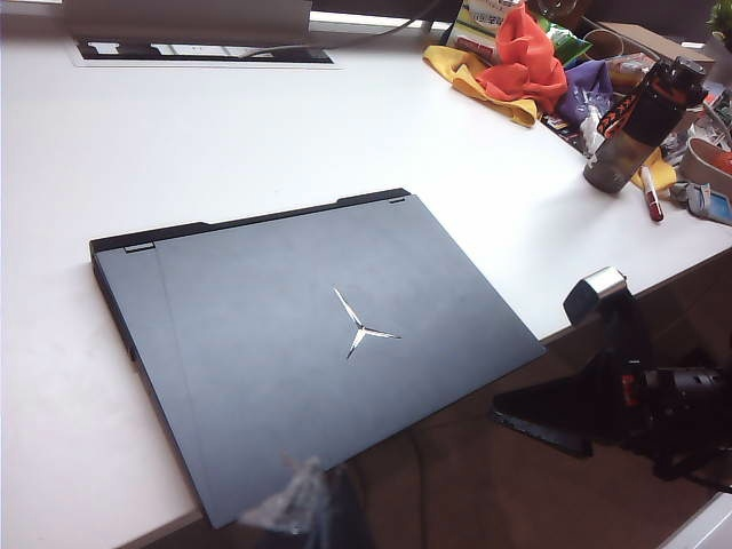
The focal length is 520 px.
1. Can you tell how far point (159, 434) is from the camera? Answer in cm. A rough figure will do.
38 centimeters
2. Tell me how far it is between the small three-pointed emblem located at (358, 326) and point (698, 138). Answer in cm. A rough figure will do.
85 centimeters
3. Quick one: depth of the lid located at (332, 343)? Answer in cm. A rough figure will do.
46 centimeters
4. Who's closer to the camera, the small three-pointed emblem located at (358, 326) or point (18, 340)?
point (18, 340)
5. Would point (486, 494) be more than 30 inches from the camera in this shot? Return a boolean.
true
